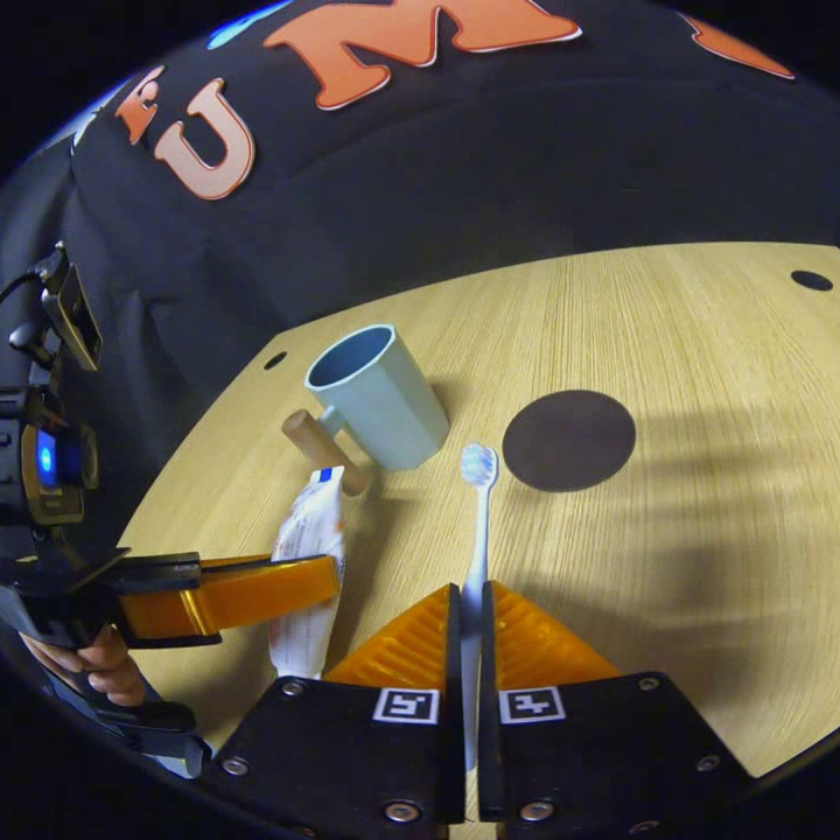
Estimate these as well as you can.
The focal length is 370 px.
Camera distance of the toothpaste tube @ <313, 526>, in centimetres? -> about 20.6 cm
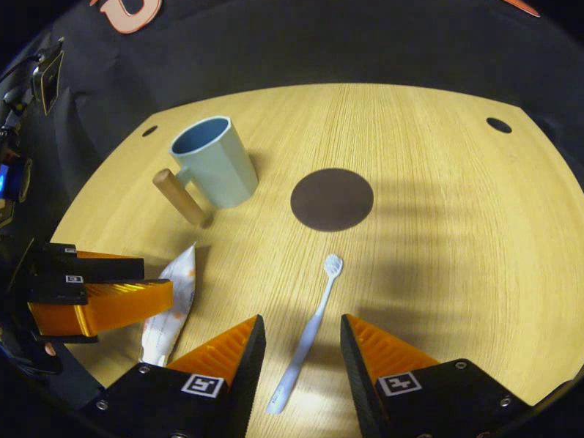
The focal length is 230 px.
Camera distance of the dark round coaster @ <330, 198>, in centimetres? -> about 26.9 cm
